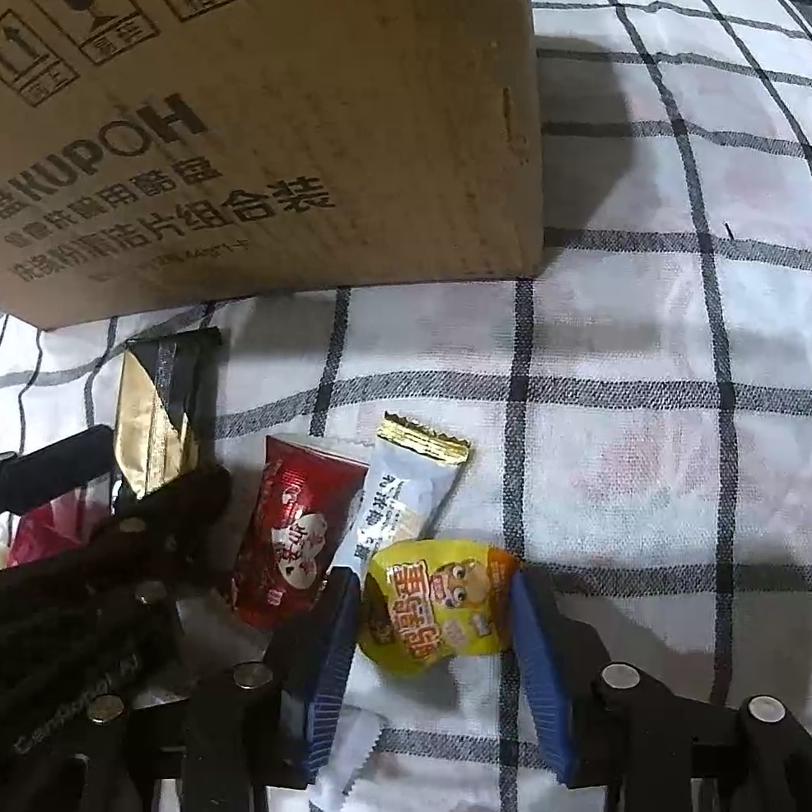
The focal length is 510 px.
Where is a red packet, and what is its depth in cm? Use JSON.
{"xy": [292, 536], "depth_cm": 13.1}
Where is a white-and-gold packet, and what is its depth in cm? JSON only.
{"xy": [403, 495], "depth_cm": 13.6}
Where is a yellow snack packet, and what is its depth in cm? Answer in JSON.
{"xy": [436, 606], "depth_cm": 12.0}
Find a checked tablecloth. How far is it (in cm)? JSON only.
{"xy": [758, 371], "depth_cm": 13.0}
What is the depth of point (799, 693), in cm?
10.8
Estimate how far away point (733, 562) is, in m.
0.12
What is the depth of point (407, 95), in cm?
7.6
